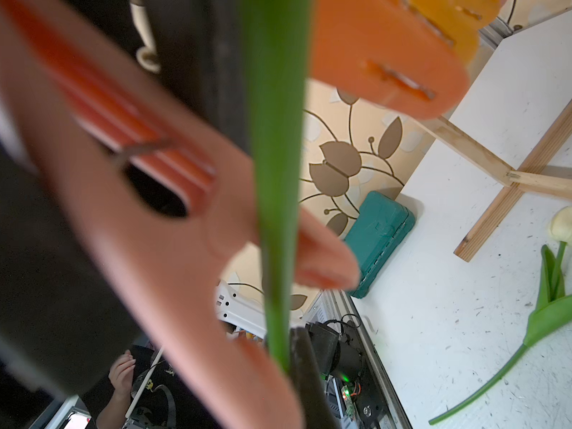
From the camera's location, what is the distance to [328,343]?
0.464 metres

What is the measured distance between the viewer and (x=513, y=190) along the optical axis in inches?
14.65

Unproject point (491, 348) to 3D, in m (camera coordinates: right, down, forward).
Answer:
(0.269, 0.163, 0.323)

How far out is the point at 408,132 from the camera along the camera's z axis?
2.202 ft

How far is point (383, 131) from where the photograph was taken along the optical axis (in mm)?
666

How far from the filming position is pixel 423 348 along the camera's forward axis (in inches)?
16.01

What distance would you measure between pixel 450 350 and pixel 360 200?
1.400 feet

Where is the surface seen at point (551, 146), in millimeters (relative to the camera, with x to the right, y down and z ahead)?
(388, -92, 355)

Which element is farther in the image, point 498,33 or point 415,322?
point 498,33

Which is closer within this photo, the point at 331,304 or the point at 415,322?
the point at 415,322

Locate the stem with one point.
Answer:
[275,186]

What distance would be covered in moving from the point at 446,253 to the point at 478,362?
171 mm

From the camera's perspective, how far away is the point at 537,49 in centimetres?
46.5

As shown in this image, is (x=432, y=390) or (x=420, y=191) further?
(x=420, y=191)

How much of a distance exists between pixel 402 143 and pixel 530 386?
54.8 cm

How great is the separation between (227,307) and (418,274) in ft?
1.226

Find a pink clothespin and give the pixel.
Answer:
(155,229)

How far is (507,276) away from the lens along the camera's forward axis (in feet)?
1.124

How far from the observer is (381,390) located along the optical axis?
1.425ft
